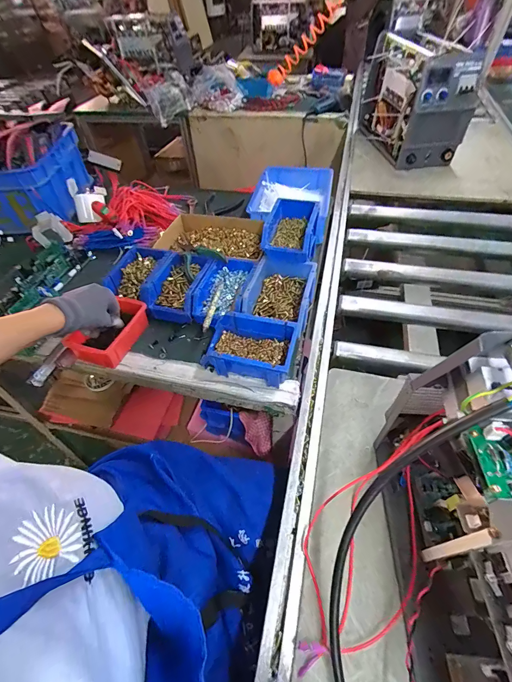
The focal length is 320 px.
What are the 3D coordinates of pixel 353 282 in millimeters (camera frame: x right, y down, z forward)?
(349, -207, 1156)

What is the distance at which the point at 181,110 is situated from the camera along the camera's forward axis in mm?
1611

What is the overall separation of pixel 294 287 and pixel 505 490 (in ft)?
1.714

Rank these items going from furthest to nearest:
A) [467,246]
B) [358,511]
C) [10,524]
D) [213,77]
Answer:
1. [213,77]
2. [467,246]
3. [358,511]
4. [10,524]

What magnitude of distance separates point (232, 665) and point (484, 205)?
4.307ft

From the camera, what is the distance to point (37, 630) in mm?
172

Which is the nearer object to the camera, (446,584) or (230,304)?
(446,584)

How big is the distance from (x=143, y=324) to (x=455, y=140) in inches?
47.45

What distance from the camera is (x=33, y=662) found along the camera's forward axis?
0.166 m

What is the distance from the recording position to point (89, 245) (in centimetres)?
84.7

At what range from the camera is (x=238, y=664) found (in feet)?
1.433

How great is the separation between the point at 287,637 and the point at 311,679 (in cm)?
4.3

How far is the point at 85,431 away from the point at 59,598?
843 millimetres

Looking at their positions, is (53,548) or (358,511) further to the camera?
(358,511)

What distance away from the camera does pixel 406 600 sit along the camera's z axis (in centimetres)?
37.4

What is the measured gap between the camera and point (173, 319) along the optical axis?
0.656 meters

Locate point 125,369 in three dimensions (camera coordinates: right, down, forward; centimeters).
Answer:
(-25.0, 5.5, 59.8)

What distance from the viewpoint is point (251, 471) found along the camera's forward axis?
582 millimetres

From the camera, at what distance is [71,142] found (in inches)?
44.04

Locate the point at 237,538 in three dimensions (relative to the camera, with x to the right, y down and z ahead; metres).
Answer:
(-0.032, 0.330, 0.516)

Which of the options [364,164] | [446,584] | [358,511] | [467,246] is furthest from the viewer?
[364,164]

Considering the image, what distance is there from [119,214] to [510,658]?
102.1 centimetres

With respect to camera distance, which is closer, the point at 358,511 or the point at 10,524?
the point at 10,524
